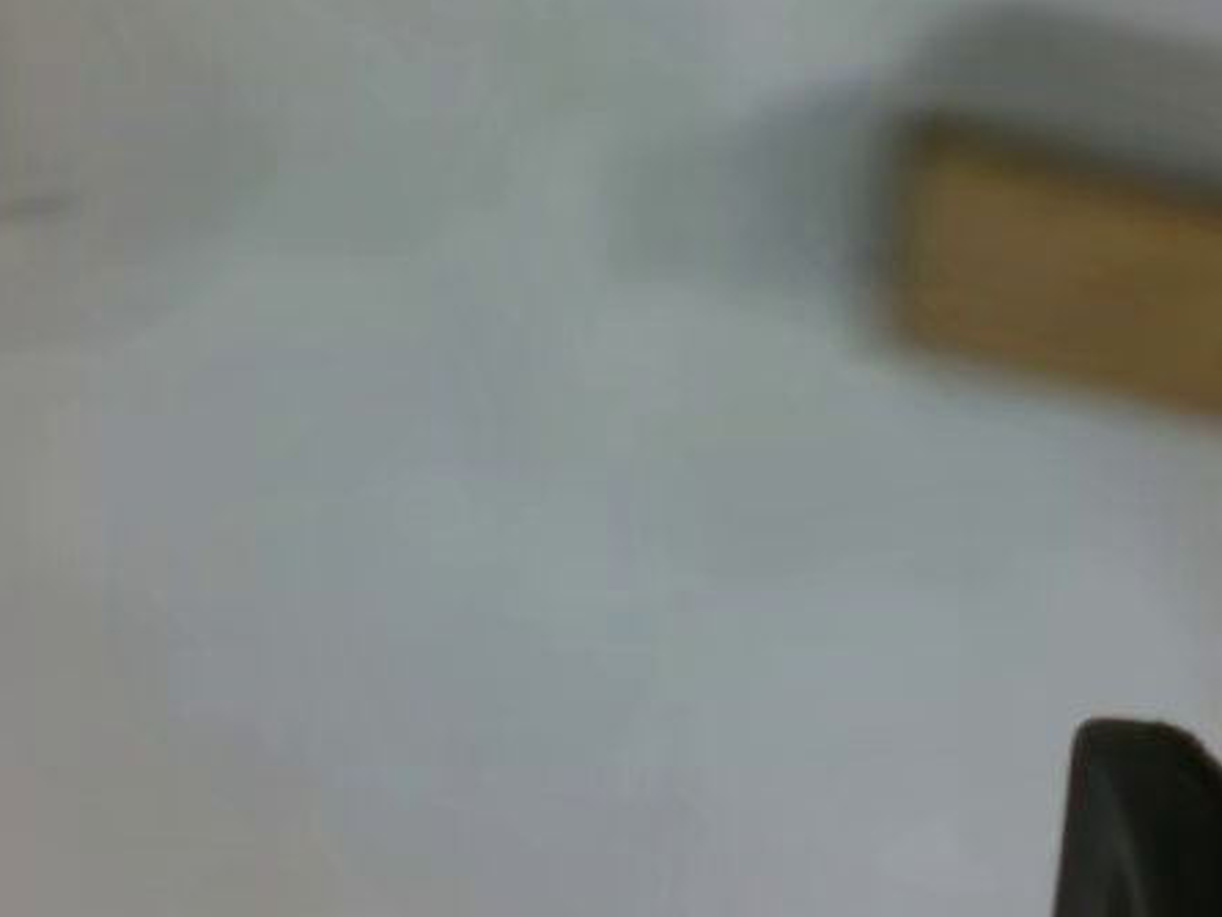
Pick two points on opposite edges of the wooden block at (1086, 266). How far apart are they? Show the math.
True span ≈ 3.0 cm
Edges: (1061, 380), (1108, 174)
Span in the image = √((1108 - 1061)² + (380 - 174)²) = 211 px
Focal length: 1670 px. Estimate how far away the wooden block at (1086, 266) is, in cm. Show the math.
Depth = focal length · true span / span in the image = 1670 · 3.0 / 211 = 23.7 cm
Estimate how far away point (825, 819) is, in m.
0.310
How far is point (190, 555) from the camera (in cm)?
31.0
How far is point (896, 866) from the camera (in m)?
0.311
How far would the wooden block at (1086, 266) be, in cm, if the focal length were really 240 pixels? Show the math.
Depth = focal length · true span / span in the image = 240 · 3.0 / 211 = 3.4 cm
